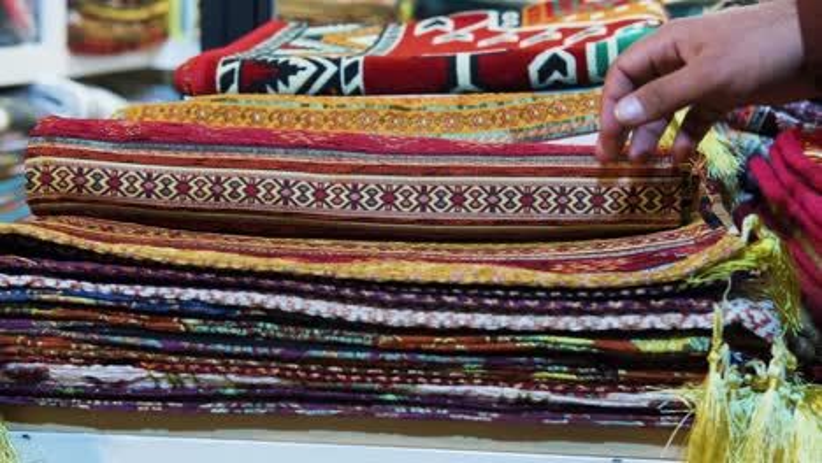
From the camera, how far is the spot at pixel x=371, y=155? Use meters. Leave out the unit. 1.116
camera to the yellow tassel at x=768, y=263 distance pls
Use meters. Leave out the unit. 1.015
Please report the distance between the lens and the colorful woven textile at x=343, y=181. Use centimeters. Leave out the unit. 110.6
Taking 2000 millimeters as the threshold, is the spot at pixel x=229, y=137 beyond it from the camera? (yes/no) No.
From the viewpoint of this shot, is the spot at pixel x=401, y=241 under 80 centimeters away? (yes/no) No.
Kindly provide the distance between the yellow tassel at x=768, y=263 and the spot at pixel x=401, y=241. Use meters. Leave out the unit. 0.259
